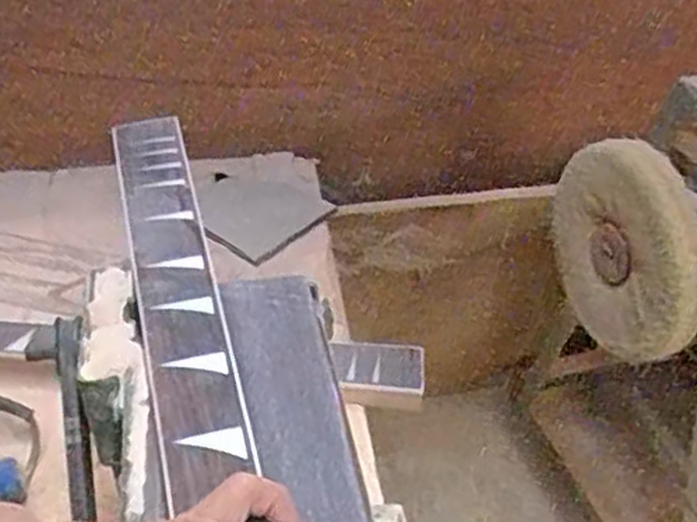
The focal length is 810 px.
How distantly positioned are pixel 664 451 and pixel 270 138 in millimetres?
1023

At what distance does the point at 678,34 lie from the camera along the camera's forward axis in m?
1.434

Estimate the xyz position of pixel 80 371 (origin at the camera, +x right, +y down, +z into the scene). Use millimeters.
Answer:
(-162, 67, 483)

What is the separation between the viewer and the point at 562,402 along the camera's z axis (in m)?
1.658

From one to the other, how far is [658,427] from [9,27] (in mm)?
1390

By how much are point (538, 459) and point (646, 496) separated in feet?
0.664

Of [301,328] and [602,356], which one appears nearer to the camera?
[301,328]

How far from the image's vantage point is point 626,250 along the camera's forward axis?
943 mm

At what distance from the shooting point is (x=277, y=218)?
1074 mm

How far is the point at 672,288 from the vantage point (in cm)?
88.3

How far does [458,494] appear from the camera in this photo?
1.509m

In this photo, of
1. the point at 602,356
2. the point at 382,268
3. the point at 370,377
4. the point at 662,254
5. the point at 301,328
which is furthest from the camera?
the point at 602,356

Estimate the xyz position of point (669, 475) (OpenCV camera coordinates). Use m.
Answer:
(0.619, 0.413, 1.570)

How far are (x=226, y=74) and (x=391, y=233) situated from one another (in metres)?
0.328

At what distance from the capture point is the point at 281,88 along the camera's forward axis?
42.61 inches

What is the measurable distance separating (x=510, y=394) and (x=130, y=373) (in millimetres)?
1277

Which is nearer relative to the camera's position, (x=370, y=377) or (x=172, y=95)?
(x=370, y=377)

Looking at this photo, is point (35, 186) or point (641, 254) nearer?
point (641, 254)

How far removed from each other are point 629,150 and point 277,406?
1.988ft

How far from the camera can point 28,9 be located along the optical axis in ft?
3.405

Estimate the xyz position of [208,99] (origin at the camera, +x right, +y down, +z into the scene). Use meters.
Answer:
(-0.190, -0.219, 1.092)

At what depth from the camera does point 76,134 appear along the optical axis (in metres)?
1.125

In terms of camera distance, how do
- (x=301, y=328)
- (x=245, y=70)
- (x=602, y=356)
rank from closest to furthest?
(x=301, y=328), (x=245, y=70), (x=602, y=356)
